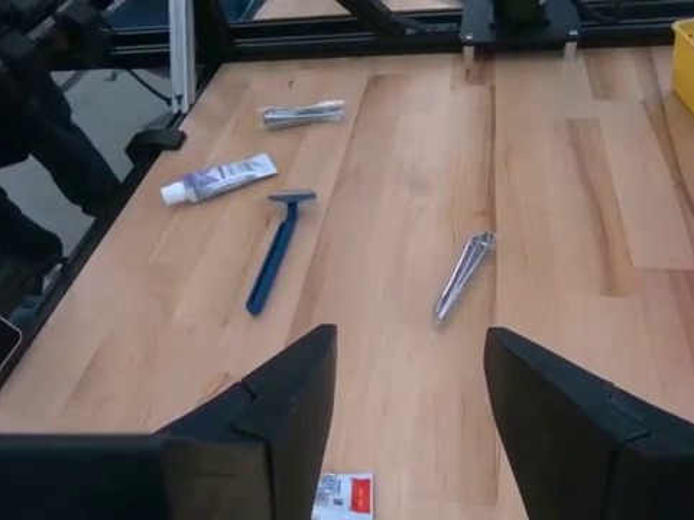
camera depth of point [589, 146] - 39 cm
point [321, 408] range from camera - 9 cm
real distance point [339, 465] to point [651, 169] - 33 cm
